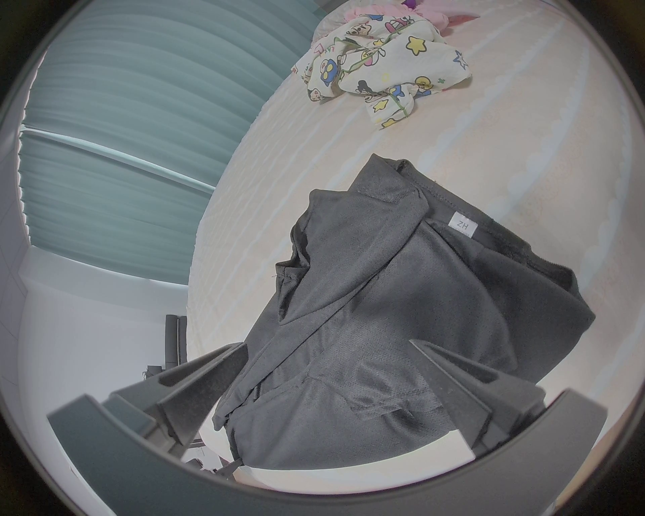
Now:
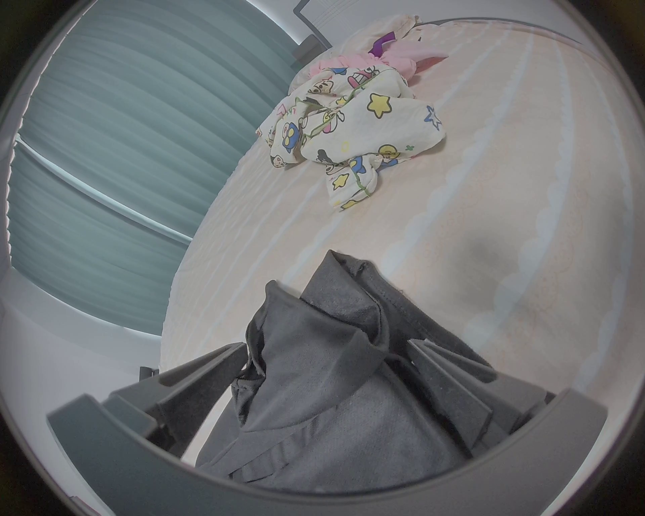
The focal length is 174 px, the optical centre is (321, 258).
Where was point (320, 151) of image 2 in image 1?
[361, 82]
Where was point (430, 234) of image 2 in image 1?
[457, 142]
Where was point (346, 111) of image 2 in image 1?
[387, 49]
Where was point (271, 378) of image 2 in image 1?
[315, 265]
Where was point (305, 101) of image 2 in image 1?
[344, 40]
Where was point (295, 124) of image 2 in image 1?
[334, 60]
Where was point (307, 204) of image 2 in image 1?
[347, 127]
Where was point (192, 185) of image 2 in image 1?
[214, 134]
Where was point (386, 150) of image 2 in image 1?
[421, 81]
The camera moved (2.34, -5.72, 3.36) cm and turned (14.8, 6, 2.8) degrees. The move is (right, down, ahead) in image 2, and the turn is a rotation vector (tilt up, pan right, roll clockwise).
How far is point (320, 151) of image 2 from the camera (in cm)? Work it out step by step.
In image 1: (361, 82)
Lens distortion: too large to triangulate
Estimated depth ~ 19.9 cm
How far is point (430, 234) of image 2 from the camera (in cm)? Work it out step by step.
In image 1: (457, 142)
Lens distortion: too large to triangulate
Estimated depth ~ 11.5 cm
